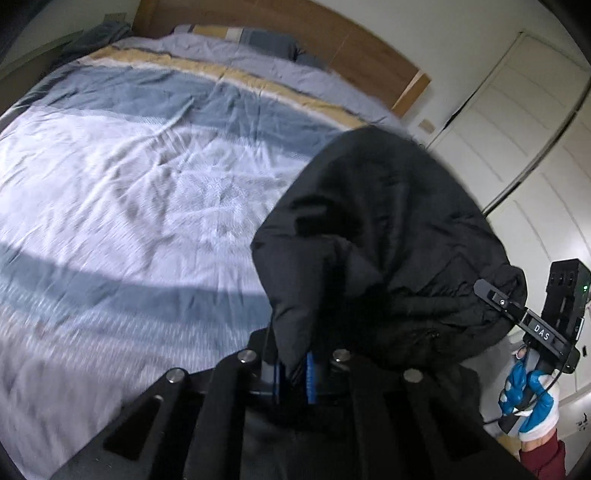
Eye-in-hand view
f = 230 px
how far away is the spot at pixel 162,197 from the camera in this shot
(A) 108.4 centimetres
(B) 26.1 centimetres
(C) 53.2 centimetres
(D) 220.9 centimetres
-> B
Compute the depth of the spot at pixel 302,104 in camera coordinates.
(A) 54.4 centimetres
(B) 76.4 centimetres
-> B
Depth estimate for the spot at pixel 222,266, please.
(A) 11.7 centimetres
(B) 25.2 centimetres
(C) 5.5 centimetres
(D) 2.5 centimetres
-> B
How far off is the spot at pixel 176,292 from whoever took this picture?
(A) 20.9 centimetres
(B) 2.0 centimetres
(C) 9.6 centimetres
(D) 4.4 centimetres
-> A
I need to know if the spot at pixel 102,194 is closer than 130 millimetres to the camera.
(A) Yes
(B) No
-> B
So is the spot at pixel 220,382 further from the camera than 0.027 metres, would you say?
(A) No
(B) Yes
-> B
